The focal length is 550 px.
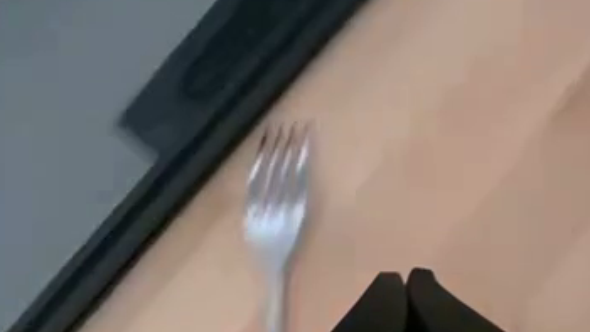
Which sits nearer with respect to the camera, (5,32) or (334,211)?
(334,211)

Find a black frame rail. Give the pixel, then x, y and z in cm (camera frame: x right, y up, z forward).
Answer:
(272, 37), at (-1.1, 6.5, 28.6)

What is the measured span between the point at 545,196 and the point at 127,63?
1.23 metres

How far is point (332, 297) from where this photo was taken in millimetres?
262

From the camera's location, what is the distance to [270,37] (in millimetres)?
287

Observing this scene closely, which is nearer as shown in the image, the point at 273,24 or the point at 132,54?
the point at 273,24

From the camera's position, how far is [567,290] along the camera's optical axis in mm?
238

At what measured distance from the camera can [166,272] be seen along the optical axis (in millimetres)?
284

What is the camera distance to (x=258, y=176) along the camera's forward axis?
28.2 centimetres

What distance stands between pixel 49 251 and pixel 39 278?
6.2cm

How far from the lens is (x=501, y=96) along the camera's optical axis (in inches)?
10.47

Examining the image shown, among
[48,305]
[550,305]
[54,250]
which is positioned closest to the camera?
[550,305]

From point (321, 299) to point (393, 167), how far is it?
0.07m

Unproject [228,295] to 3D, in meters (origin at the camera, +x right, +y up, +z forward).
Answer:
(-0.032, -0.065, 0.274)

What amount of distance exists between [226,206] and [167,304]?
57 mm

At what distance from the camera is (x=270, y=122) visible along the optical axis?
29.0 cm

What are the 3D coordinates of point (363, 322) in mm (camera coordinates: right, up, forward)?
(10, -23, 77)

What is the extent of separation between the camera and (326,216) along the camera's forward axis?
10.72 inches
